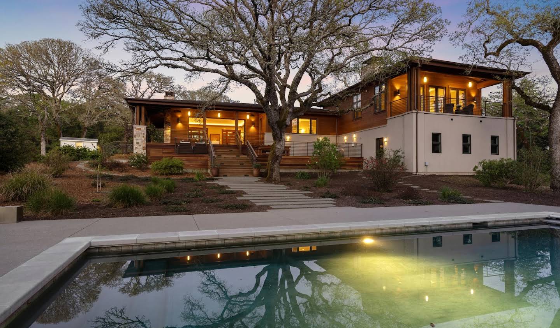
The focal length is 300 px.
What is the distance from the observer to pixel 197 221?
659cm

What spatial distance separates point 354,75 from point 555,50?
8.75 metres

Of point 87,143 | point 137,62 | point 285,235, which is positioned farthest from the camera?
point 87,143

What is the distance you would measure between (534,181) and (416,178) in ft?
15.9

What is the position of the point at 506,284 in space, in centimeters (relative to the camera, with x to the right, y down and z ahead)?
(308, 163, 413)

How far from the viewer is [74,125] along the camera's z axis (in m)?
35.6

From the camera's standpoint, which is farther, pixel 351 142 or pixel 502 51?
pixel 351 142

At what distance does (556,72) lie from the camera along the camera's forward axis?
1357cm

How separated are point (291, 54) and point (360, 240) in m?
9.01

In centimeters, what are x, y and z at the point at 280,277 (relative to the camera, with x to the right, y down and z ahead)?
(0, 164, 439)

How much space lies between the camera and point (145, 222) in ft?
21.0

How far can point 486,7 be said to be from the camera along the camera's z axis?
13793mm

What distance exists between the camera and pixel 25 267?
11.6 ft

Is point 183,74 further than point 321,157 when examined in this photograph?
No

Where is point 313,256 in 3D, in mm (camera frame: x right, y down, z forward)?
(569, 1569, 5147)

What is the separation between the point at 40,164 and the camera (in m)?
12.4

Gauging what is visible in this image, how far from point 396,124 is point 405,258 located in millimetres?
15108

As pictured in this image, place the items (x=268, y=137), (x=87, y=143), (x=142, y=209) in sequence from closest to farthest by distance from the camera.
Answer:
1. (x=142, y=209)
2. (x=268, y=137)
3. (x=87, y=143)

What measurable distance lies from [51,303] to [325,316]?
2969mm

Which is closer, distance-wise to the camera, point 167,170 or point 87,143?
point 167,170

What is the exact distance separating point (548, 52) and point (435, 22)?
5.35m

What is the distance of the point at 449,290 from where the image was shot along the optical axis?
3.89m

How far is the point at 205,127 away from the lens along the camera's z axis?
20455 mm
